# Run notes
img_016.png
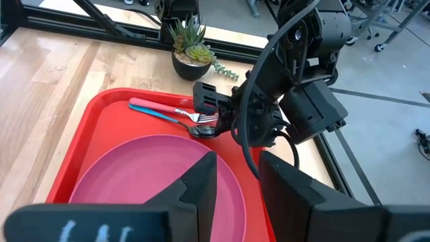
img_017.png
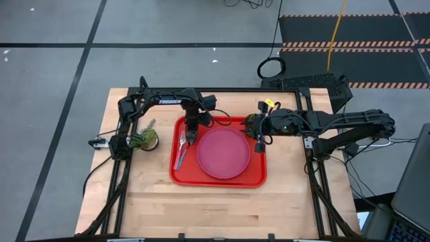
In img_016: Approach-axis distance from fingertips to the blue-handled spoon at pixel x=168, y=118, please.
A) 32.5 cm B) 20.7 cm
A) 32.5 cm

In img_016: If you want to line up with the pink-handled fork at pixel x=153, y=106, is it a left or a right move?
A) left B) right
A) left

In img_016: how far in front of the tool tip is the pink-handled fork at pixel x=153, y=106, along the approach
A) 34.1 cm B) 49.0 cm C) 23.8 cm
A) 34.1 cm

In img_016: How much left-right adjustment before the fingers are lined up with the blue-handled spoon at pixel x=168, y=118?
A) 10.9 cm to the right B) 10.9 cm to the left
B) 10.9 cm to the left

